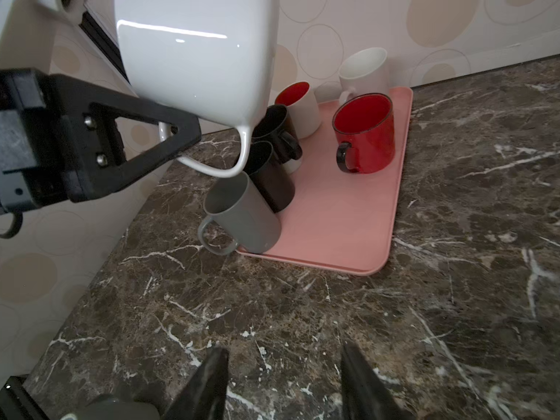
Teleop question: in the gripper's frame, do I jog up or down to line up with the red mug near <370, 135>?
Up.
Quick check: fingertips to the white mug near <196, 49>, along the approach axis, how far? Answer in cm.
About 10.4 cm.
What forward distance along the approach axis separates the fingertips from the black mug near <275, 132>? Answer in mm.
About 378 mm.
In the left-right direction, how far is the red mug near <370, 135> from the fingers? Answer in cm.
Right: 12.8 cm.
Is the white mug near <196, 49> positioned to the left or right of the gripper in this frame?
Left.
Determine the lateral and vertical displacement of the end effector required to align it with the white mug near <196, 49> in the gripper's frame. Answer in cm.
Left: 4.7 cm, up: 10.5 cm.
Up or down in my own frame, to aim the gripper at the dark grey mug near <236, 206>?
Down.
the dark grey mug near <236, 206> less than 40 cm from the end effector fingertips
Yes.
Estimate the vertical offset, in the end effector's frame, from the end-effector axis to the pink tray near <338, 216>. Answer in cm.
Down: 8.7 cm.
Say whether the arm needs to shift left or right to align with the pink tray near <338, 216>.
Right.
